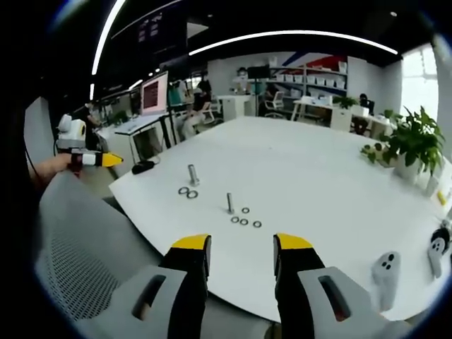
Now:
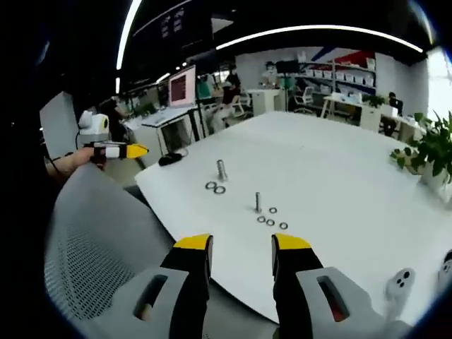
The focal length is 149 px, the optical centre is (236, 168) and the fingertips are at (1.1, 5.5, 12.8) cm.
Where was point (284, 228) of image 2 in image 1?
[258, 226]
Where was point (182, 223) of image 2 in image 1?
[159, 229]
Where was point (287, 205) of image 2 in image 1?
[259, 204]
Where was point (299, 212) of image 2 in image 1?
[271, 209]
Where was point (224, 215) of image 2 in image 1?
[198, 218]
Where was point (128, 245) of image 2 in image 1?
[109, 254]
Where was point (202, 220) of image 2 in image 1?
[178, 225]
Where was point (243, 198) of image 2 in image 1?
[215, 200]
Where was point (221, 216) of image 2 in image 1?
[195, 219]
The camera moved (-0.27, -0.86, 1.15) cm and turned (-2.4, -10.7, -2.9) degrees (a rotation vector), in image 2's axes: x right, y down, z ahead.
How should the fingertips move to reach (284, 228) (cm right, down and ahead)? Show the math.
Match in image 1: (258, 226)
Lens distortion: small
With the camera's turn undone = (258, 226) rotated by (2.4, 10.7, 2.9) degrees = (284, 223)
Shift in y = 223 - 228 = -5 px, too small to triangulate
Depth ≈ 29.4 cm
Right of the camera ≈ 10.3 cm
Down from the camera ≈ 13.0 cm
From the fingertips = (right, down, depth) - fingertips = (10.3, 13.0, 29.4) - (1.1, 5.5, 12.8) = (9.2, 7.5, 16.6) cm
If I closed now, would that point be between the fingertips? no
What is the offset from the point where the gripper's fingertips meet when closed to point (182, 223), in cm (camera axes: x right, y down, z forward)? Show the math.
Match in image 1: (159, 229)
Lens distortion: too large to triangulate
Depth ≈ 33.3 cm
Right of the camera ≈ -13.3 cm
Down from the camera ≈ 13.6 cm
From the fingertips = (right, down, depth) - fingertips = (-13.3, 13.6, 33.3) - (1.1, 5.5, 12.8) = (-14.4, 8.1, 20.5) cm
If I closed now, would that point be between the fingertips? no
